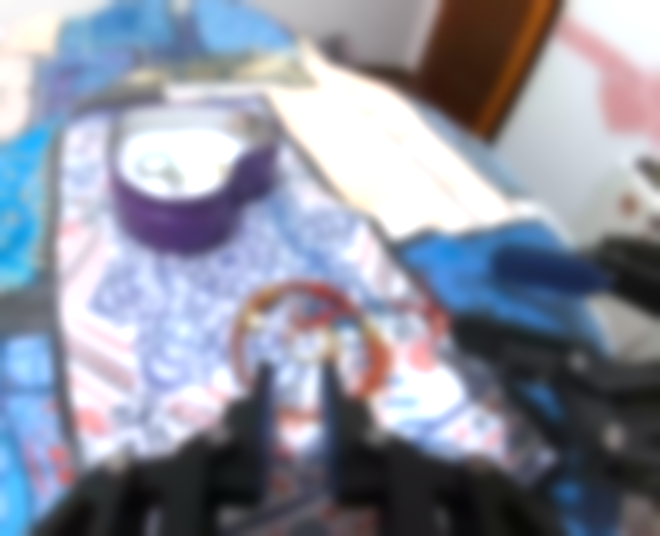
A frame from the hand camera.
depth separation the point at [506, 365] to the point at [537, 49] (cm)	67
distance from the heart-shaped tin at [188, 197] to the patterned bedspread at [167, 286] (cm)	4
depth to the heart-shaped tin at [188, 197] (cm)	13
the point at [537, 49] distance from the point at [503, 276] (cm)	115
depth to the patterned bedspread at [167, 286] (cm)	14
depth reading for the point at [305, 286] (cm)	15
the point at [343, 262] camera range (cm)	16
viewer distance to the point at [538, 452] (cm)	10
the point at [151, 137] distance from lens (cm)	17
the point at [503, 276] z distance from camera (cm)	15
